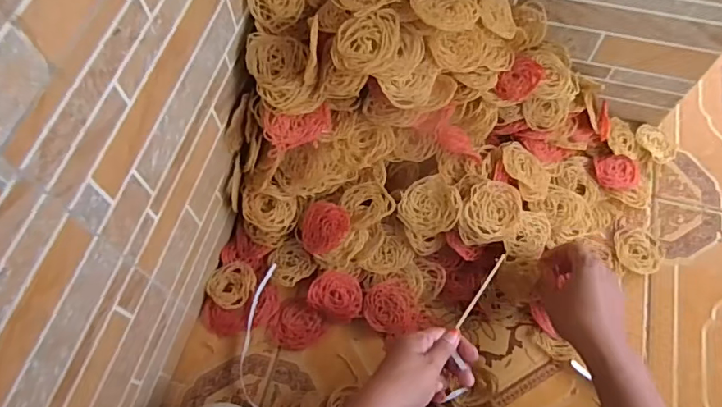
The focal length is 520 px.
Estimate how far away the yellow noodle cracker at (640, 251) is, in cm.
63.1
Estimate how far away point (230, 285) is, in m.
0.582
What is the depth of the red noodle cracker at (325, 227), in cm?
57.5
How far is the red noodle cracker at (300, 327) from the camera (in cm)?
58.6
